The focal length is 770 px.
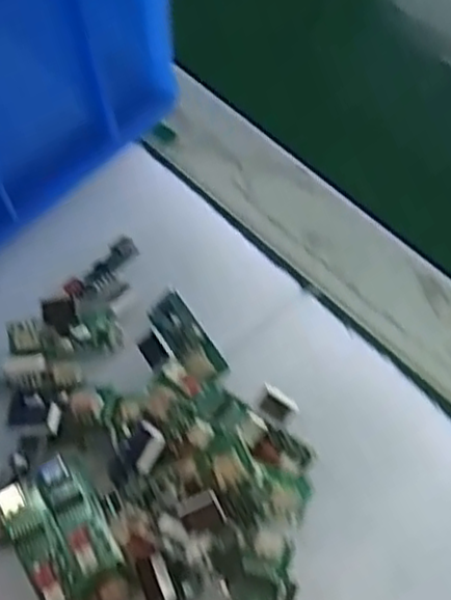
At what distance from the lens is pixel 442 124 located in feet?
3.535

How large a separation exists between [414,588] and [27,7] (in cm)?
20.9

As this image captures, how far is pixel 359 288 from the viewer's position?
31.8 cm

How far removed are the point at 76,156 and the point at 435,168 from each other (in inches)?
34.88

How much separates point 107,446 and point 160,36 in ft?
0.500

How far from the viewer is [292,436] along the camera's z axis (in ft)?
0.801

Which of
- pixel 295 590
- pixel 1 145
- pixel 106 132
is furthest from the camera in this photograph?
pixel 106 132

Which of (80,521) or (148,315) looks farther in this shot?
(148,315)

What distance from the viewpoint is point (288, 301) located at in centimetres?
27.5

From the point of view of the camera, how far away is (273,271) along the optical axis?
28.4cm

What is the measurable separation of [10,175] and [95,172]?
1.43 inches

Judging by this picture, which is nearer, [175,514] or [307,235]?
[175,514]

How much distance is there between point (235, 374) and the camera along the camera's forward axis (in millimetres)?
258

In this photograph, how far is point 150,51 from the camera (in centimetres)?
28.8

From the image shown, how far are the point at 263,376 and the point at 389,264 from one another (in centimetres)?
9.0

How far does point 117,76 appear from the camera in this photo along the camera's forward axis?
11.23 inches

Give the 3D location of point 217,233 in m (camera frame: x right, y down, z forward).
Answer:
(-0.003, -0.025, 0.290)

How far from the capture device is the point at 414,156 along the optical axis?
1096mm

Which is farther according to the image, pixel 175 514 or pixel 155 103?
pixel 155 103

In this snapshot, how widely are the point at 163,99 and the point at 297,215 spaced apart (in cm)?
7.4

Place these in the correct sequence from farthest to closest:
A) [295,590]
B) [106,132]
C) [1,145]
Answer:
[106,132] → [1,145] → [295,590]

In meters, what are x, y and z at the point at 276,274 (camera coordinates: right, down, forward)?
(0.019, -0.009, 0.283)

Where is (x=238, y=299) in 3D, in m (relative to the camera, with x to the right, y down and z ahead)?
(0.005, 0.000, 0.276)
